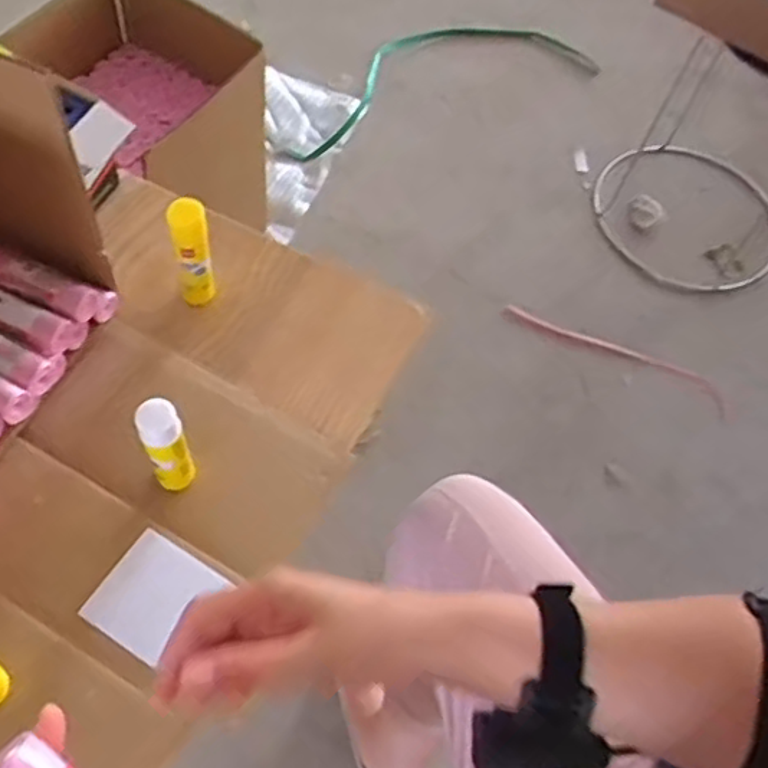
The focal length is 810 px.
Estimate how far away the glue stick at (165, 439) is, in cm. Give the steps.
Edge pixels: (149, 398), (182, 491)
Actual size ≈ 7.3 cm
Size in pixels = √((182 − 149)² + (491 − 398)²) = 99 px
Depth = focal length × actual size ÷ size in pixels = 810 × 7.3 ÷ 99 = 59.7 cm
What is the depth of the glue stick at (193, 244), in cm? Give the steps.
Edge pixels: (181, 196), (206, 304)
Actual size ≈ 9.5 cm
Size in pixels = √((206 − 181)² + (304 − 196)²) = 111 px
Depth = focal length × actual size ÷ size in pixels = 810 × 9.5 ÷ 111 = 69.3 cm
